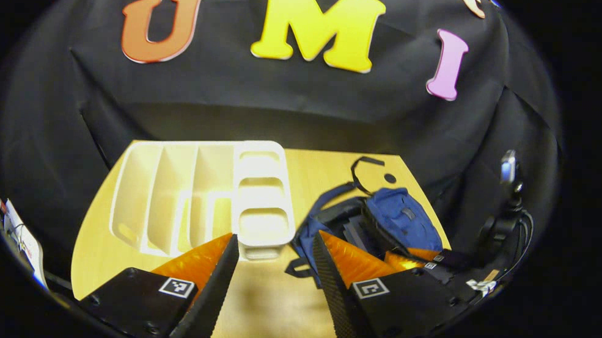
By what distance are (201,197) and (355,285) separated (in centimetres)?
44.3

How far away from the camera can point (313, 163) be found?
2.064ft

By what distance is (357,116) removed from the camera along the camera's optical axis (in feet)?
1.910

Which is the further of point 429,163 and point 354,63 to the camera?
point 429,163

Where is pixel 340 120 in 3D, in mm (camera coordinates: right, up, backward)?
(128, 171, -585)

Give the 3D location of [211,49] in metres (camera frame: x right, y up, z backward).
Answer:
(-0.224, 0.351, -0.372)

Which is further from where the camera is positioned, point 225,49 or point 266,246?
point 225,49

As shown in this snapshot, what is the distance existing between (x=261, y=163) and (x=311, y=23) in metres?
0.399

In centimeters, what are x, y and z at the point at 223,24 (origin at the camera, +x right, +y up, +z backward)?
(-18.0, 41.0, -32.6)

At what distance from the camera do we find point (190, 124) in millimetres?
532

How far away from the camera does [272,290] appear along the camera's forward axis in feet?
1.061

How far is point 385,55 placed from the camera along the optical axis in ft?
1.402

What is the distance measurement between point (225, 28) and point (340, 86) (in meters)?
0.362

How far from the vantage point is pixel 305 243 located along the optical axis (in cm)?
39.1

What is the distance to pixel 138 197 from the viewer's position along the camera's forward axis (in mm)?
320

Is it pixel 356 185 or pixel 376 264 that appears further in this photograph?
pixel 356 185

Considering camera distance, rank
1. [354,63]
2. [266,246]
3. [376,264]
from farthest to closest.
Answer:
1. [354,63]
2. [266,246]
3. [376,264]

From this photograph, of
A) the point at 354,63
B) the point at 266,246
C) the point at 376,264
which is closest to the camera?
the point at 376,264

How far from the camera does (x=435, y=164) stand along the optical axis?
0.614 m

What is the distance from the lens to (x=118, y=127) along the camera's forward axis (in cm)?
47.8

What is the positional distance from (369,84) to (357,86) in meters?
0.041

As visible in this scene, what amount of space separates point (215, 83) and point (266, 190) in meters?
0.370

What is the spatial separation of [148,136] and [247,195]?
55.0 centimetres
